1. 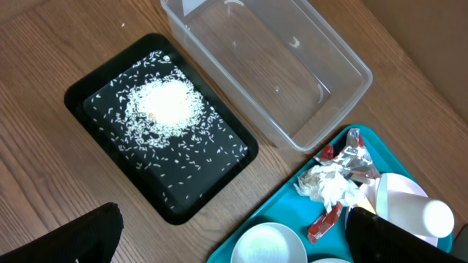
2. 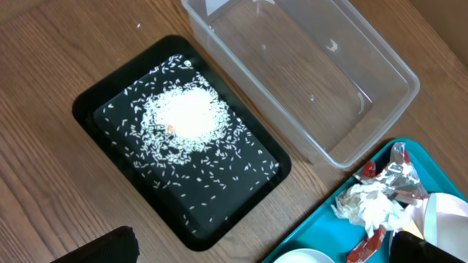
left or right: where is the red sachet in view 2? right
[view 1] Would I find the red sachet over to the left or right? right
